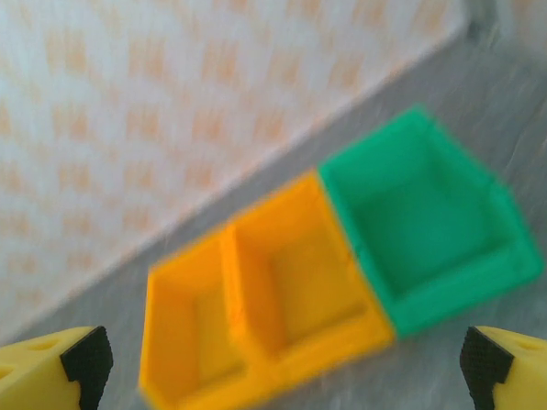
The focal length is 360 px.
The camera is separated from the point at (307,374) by 30.7 centimeters.
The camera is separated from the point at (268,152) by 59.9 centimeters.
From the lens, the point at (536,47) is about 44.4 centimeters away.
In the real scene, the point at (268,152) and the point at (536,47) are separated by 39.3 centimeters, point to point.
